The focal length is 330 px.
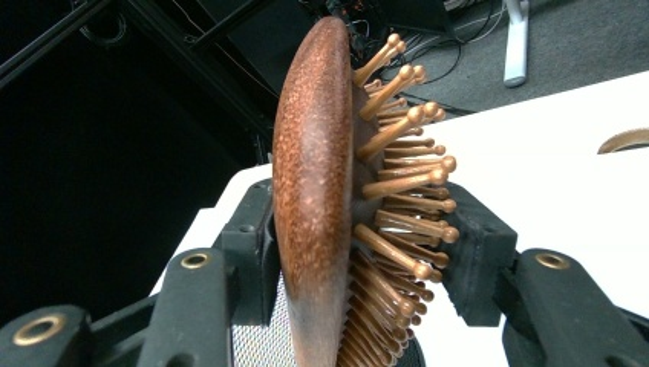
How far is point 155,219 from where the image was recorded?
124.8 cm

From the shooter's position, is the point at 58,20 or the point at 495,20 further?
the point at 495,20

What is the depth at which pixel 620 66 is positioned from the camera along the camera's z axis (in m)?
0.953

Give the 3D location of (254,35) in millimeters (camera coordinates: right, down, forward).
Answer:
(-275, -585, 1318)

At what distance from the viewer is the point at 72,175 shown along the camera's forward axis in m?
1.043

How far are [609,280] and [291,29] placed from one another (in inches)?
54.64

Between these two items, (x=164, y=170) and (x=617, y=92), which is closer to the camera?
(x=617, y=92)

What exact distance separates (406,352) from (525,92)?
3.832 ft

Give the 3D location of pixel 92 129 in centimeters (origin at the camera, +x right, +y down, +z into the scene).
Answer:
(-76.6, -17.8, 109.3)

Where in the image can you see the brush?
(314, 175)

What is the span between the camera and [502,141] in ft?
0.991

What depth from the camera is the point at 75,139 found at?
3.458ft

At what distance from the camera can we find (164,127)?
4.249 feet

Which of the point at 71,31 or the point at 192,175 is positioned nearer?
the point at 71,31

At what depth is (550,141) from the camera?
0.902 ft

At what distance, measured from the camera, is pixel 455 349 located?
0.206m

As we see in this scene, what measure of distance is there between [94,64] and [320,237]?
1.354 metres

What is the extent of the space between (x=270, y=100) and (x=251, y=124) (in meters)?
0.145
